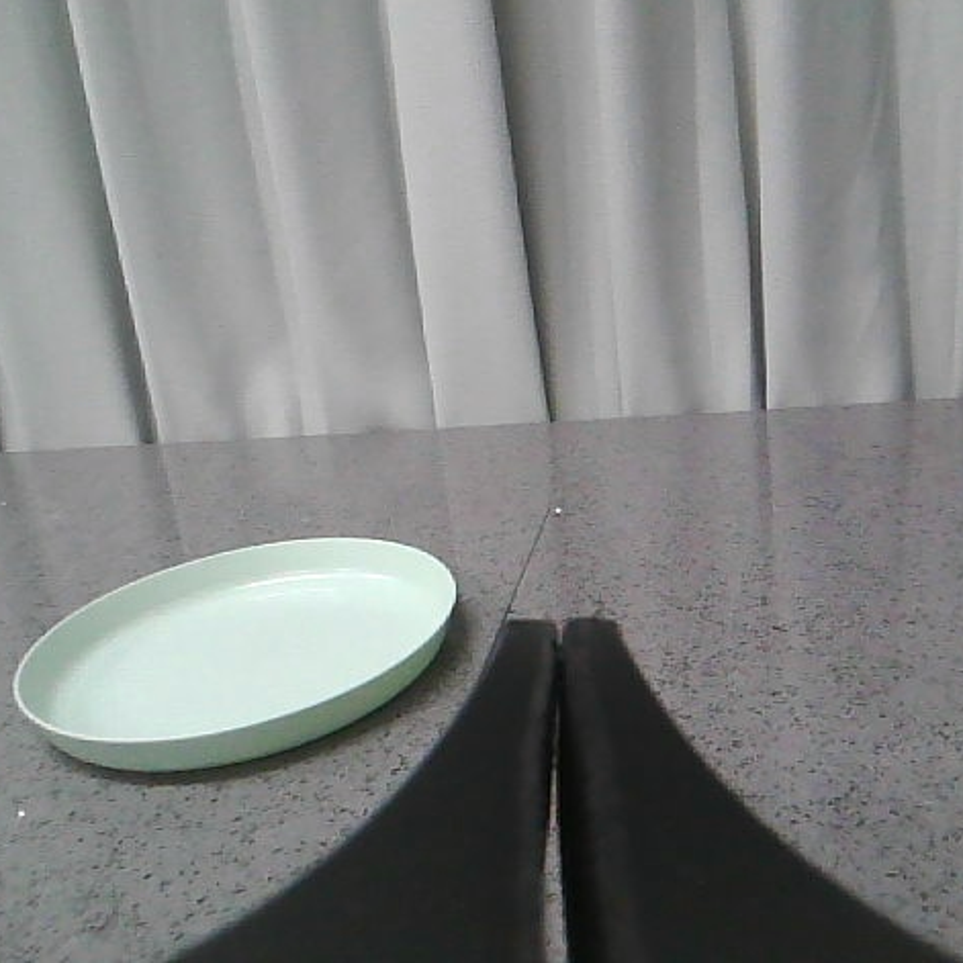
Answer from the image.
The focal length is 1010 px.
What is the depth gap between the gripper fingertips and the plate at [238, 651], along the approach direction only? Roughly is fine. 30 centimeters
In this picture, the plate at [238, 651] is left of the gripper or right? Left
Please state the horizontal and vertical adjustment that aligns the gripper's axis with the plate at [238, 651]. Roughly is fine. Left 15 centimeters, down 19 centimeters
